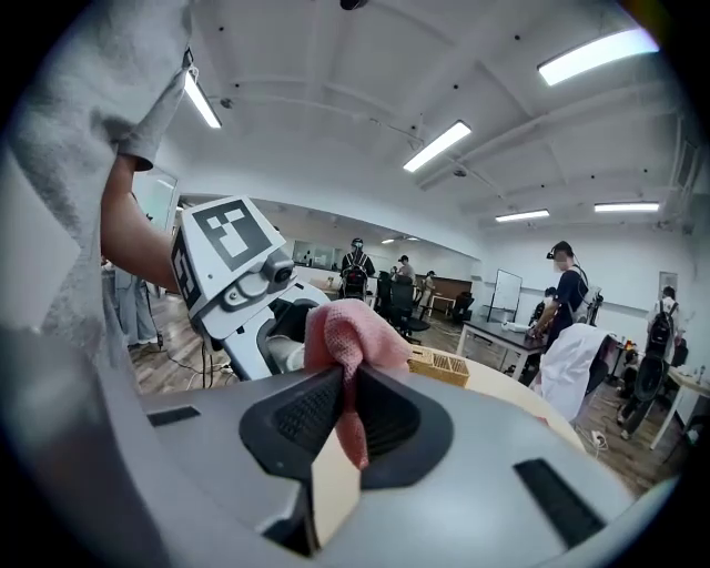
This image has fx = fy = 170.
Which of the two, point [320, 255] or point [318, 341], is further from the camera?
Of the pair point [320, 255] and point [318, 341], the one farther out is point [320, 255].
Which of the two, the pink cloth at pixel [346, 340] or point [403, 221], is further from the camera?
Of the pair the pink cloth at pixel [346, 340] and point [403, 221], the one farther out is point [403, 221].
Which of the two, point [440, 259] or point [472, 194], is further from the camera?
Of the pair point [440, 259] and point [472, 194], the one farther out is point [440, 259].
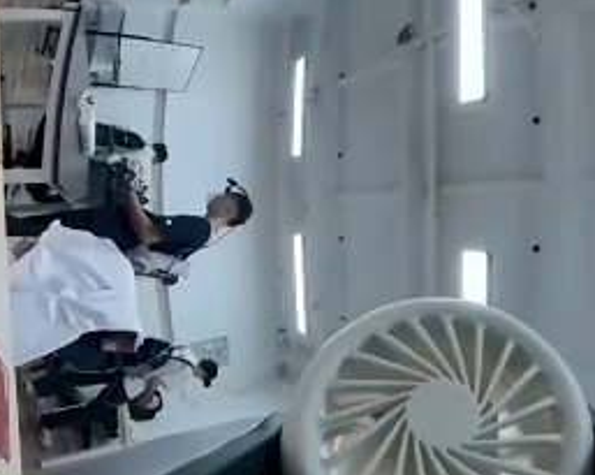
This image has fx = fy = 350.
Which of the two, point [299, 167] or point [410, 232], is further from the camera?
Of the pair point [299, 167] and point [410, 232], the one farther out is point [299, 167].
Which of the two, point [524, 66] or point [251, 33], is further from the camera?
Of the pair point [524, 66] and point [251, 33], the one farther out is point [251, 33].
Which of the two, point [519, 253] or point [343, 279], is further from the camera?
Of the pair point [519, 253] and point [343, 279], the one farther out is point [343, 279].
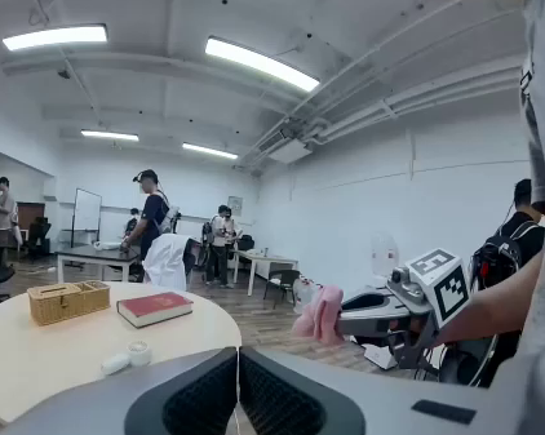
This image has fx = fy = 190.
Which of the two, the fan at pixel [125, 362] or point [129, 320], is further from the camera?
Of the pair the fan at pixel [125, 362] and point [129, 320], the one farther out is point [129, 320].
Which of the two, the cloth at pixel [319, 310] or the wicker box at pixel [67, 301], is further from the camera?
Of the pair the cloth at pixel [319, 310] and the wicker box at pixel [67, 301], the one farther out is the wicker box.
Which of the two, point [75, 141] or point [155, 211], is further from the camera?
Of the pair point [75, 141] and point [155, 211], the one farther out is point [75, 141].
